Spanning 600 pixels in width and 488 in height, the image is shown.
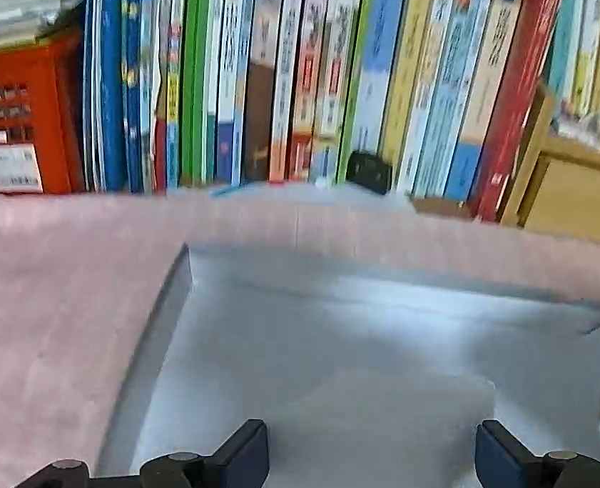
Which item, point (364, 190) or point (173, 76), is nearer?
point (173, 76)

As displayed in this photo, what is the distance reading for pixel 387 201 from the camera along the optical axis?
47.2 cm

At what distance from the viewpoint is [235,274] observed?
34.5 cm

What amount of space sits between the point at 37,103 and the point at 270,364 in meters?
0.27

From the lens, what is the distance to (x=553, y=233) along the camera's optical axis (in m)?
0.44

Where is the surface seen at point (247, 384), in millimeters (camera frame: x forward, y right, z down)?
(289, -30, 77)

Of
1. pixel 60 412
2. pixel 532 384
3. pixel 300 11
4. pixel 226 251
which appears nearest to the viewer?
pixel 60 412

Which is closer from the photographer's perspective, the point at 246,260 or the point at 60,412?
the point at 60,412

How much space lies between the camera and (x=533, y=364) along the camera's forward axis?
0.31 m

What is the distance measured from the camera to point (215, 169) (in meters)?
0.47

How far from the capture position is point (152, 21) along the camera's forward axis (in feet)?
1.19

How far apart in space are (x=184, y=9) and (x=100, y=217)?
0.17 metres

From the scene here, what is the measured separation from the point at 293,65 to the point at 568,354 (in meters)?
0.30

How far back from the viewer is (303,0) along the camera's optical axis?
38.3 centimetres

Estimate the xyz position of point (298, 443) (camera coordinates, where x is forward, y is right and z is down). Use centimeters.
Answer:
(14.0, -0.1, 5.4)

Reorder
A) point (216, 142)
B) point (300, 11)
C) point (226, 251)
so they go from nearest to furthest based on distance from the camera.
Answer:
point (226, 251) < point (300, 11) < point (216, 142)

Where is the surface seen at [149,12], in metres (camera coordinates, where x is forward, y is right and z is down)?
(0.357, -0.114, -0.171)

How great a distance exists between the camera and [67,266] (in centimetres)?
35.6

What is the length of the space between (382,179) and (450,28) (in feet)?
0.49

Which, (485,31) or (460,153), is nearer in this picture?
(485,31)

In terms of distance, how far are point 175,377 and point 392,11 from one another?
32.1 cm

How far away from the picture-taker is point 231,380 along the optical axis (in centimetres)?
29.1

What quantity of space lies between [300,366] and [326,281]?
2.47 inches
